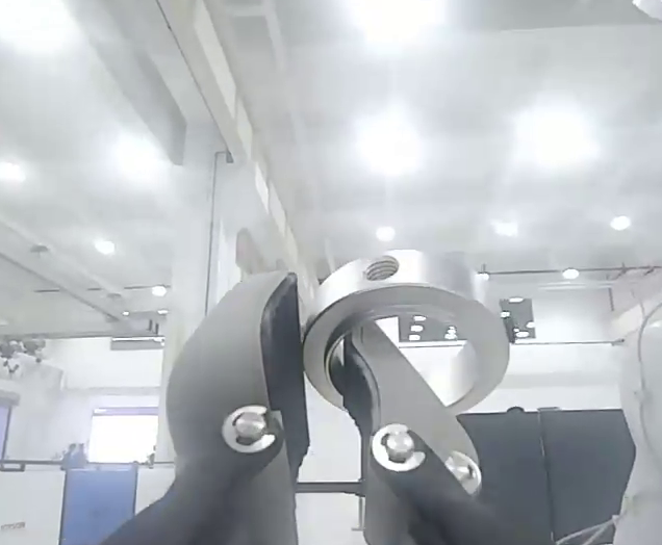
Checking pixel x=263, y=483 against pixel x=112, y=151, the one with less depth is pixel x=263, y=483.
Ranking pixel x=291, y=313 and pixel x=103, y=403 by depth, the farther comes out as pixel x=103, y=403.
The range offset of pixel x=525, y=121 beyond pixel x=119, y=57 is 4.1ft.
Going straight from pixel x=175, y=175 to pixel x=119, y=57 covers 5.5ft.
